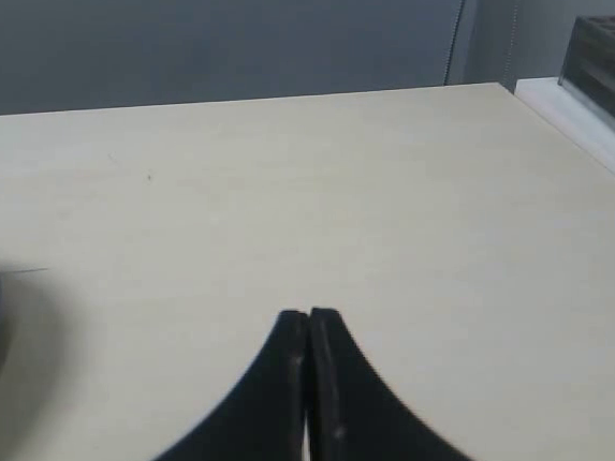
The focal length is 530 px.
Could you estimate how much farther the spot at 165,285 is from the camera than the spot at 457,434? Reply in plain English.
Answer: I'd say 9.3 centimeters.
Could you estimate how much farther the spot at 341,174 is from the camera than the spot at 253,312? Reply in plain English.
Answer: I'd say 14.8 centimeters.
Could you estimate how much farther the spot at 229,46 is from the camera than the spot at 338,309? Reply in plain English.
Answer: I'd say 45.3 centimeters.
